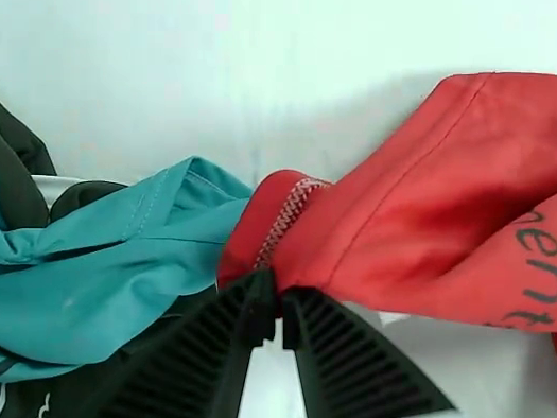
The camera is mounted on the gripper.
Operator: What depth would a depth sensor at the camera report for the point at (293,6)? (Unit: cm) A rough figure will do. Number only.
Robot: 25
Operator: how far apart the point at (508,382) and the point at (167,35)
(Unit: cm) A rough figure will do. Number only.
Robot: 25
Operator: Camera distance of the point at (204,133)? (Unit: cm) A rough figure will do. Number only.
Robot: 25
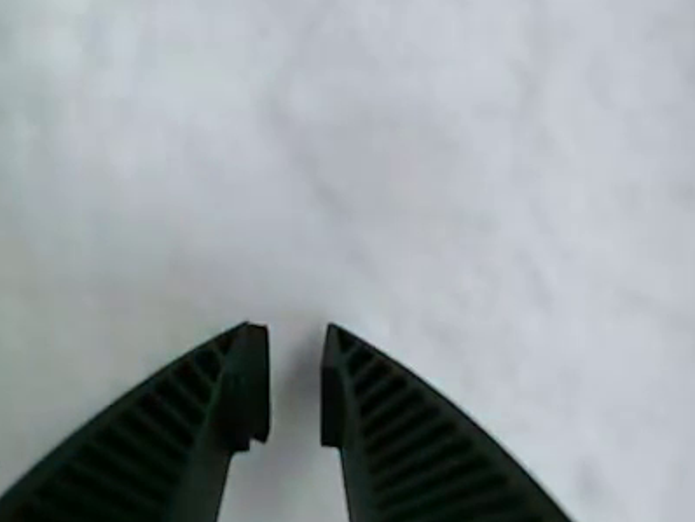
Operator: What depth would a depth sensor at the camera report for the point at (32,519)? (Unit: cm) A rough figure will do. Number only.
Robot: 9
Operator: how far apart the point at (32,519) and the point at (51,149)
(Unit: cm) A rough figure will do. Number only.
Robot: 8
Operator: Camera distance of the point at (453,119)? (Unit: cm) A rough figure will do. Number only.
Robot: 15
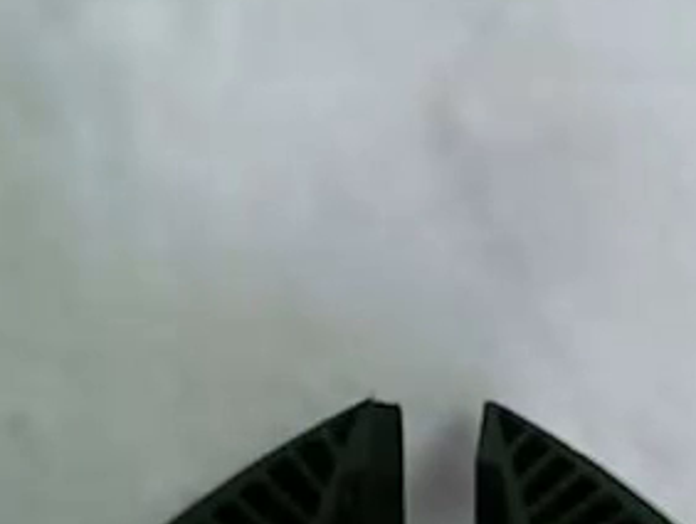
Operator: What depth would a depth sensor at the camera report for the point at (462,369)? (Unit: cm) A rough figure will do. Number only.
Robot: 16
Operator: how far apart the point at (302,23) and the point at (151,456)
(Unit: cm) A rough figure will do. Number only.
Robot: 6
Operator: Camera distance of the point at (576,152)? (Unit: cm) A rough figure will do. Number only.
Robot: 15
